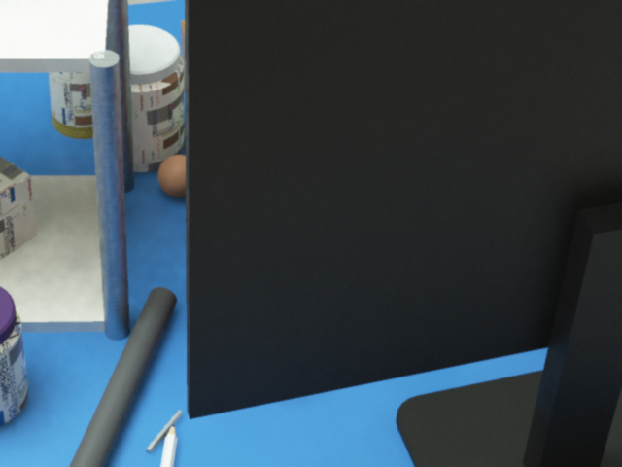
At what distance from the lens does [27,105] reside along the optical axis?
1568mm

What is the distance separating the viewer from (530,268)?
1.09 meters

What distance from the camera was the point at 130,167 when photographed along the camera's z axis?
146.2 centimetres

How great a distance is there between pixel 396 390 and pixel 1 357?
1.081ft

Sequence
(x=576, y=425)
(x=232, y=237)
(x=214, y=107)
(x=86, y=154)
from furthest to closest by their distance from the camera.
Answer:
1. (x=86, y=154)
2. (x=576, y=425)
3. (x=232, y=237)
4. (x=214, y=107)

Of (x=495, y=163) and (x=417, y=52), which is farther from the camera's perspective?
(x=495, y=163)

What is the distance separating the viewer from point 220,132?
0.93 meters

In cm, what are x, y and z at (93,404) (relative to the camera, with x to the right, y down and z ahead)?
(-17.8, 14.0, 128.3)

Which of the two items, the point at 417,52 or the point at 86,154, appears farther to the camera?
the point at 86,154

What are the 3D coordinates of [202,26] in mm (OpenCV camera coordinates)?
(-60, -115, 870)

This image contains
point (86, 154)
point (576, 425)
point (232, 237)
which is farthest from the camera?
point (86, 154)

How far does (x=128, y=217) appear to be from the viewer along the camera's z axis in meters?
1.45

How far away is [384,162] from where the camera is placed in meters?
0.98

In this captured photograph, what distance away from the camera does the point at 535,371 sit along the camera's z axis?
4.378 ft

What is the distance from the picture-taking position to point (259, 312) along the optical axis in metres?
1.04

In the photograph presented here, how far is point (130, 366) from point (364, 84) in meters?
0.44

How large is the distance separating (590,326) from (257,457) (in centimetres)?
30.0

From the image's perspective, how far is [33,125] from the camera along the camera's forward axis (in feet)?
5.07

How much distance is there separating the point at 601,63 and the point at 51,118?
724 millimetres

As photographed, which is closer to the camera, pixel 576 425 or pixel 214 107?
pixel 214 107

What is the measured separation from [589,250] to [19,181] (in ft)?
1.75

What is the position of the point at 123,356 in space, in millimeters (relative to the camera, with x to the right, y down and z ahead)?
(-155, 102, 1291)

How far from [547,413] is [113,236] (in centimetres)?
37.1
